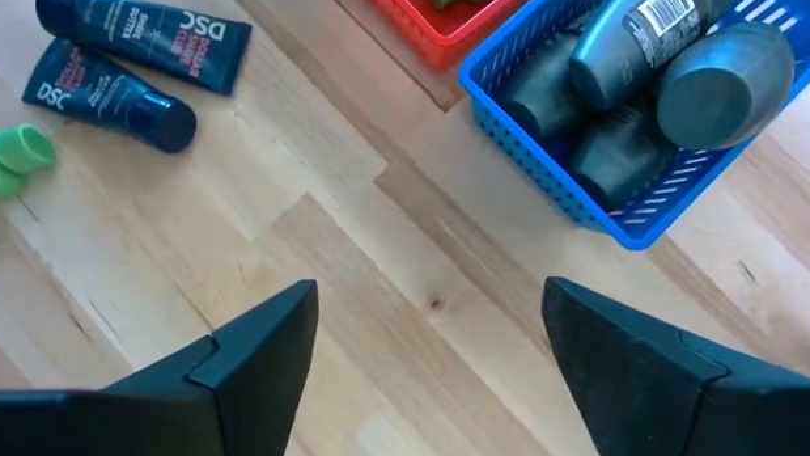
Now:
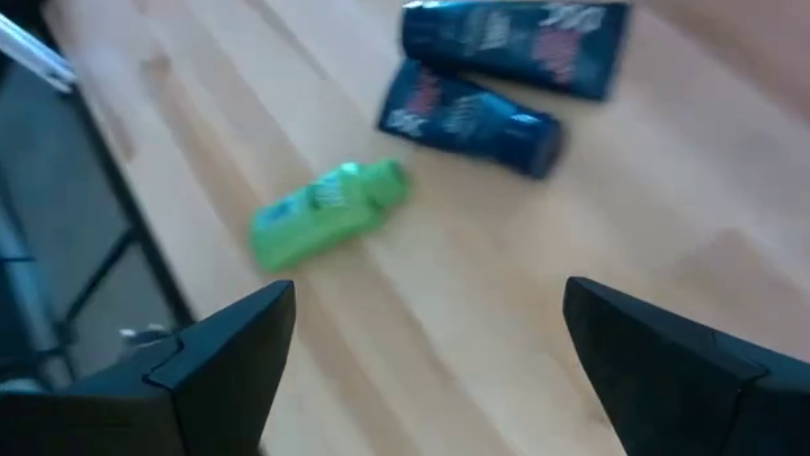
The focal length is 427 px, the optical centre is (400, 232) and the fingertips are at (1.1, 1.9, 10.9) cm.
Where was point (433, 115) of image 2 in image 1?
[78, 90]
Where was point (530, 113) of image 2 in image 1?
[162, 95]
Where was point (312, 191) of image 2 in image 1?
out of view
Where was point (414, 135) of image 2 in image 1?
[60, 108]
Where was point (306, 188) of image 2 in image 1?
out of view
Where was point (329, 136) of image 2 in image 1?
out of view
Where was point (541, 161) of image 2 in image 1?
[169, 136]
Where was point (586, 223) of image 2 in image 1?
[213, 192]
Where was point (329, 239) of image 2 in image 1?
out of view
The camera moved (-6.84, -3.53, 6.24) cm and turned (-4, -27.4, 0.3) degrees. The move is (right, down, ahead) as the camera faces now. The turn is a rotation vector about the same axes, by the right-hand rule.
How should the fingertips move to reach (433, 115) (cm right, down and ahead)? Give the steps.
In image 1: (78, 90)
Lens distortion: small
Without the rotation = (78, 90) rotated by (4, 27.4, -0.3) degrees = (323, 88)
Disparity in x = 323 − 433 = -110 px
Pixels from centre = 323 − 400 = -77 px
Depth = (focal length × move right − pixels from centre × move ahead) ÷ disparity = (427 × (-6.84) − (-77) × 6.24) ÷ (-110) = (-2920.68 − (-480.48)) ÷ (-110) = -2440.2 ÷ (-110) = 22.2 cm
Right of the camera = (x − centre x) × depth ÷ focal length = (433 − 400) × 22.2 ÷ 427 = 1.7 cm
Down from the camera = (y − centre y) × depth ÷ focal length = (115 − 232) × 22.2 ÷ 427 = -6.1 cm
From the fingertips = (right, down, depth) − fingertips = (1.7, -6.1, 22.2) − (1.1, 1.9, 10.9) = (0.6, -8.0, 11.3) cm
Is that point where the fingertips would close? no
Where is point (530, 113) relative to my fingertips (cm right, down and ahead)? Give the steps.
In image 1: (162, 95)
Lens distortion: small
Without the rotation = (162, 95) rotated by (4, 27.4, -0.3) degrees = (384, 82)
Disparity in x = 384 − 530 = -146 px
Pixels from centre = 384 − 400 = -16 px
Depth = (focal length × move right − pixels from centre × move ahead) ÷ disparity = (427 × (-6.84) − (-16) × 6.24) ÷ (-146) = (-2920.68 − (-99.84)) ÷ (-146) = -2820.84 ÷ (-146) = 19.3 cm
Right of the camera = (x − centre x) × depth ÷ focal length = (530 − 400) × 19.3 ÷ 427 = 5.9 cm
Down from the camera = (y − centre y) × depth ÷ focal length = (113 − 232) × 19.3 ÷ 427 = -5.4 cm
From the fingertips = (right, down, depth) − fingertips = (5.9, -5.4, 19.3) − (1.1, 1.9, 10.9) = (4.8, -7.3, 8.4) cm
Is that point where the fingertips would close? no
